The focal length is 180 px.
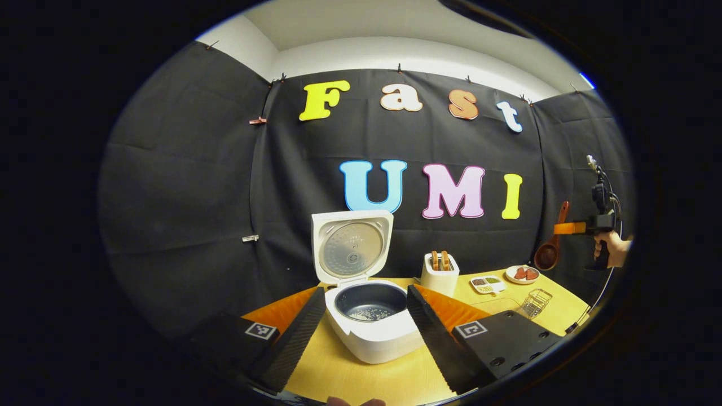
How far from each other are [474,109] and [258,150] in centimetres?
128.7

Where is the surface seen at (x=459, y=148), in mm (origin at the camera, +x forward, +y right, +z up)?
(806, 506, 350)

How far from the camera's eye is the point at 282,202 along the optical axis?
0.905 meters

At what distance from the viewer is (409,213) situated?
2.861ft

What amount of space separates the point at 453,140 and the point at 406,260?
0.761 meters

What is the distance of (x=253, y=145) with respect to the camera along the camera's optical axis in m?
0.843

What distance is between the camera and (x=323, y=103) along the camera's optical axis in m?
0.878

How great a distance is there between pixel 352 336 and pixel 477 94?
1.386 metres

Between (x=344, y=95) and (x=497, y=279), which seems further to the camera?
(x=344, y=95)

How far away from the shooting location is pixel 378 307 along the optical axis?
0.494m

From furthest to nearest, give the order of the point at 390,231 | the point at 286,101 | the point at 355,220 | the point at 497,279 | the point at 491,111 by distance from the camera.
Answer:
the point at 286,101 > the point at 491,111 > the point at 497,279 > the point at 390,231 > the point at 355,220

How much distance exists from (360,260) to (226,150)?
0.827m

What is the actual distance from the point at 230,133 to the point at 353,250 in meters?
0.863

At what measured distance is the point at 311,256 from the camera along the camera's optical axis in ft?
3.024

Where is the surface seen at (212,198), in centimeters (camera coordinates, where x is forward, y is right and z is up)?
(59.4, -66.0, 4.0)

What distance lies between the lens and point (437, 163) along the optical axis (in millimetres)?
834

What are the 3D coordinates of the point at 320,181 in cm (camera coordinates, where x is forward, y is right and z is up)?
(90.7, -21.8, 14.6)

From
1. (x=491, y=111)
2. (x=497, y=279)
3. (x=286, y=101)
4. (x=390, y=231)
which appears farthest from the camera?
(x=286, y=101)

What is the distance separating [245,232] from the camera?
0.791 m

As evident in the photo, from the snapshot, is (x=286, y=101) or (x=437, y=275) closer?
(x=437, y=275)

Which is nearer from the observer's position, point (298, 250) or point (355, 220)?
point (355, 220)

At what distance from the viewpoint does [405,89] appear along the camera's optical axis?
828 millimetres

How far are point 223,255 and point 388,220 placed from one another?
2.480 feet
